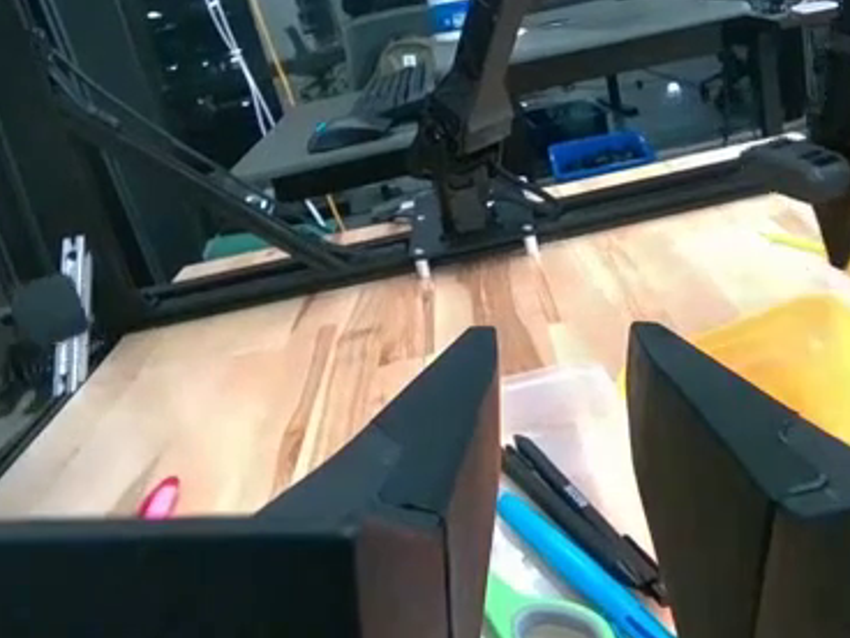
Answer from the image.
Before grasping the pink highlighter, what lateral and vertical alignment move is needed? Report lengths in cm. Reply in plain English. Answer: You'd go 21cm to the left and 26cm down.
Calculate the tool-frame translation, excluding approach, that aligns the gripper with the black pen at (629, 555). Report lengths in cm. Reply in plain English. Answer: To line the gripper up with the black pen at (629, 555) in its own frame, it should move 5cm to the right and 20cm down.
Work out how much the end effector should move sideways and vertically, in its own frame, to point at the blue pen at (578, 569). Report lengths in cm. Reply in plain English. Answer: Aligning the claw with the blue pen at (578, 569) in gripper coordinates takes 3cm to the right and 19cm down.
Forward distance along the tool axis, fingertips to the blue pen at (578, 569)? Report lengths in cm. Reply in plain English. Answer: Approx. 15cm.
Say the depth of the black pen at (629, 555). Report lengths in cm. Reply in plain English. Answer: The camera is 33cm from the black pen at (629, 555).
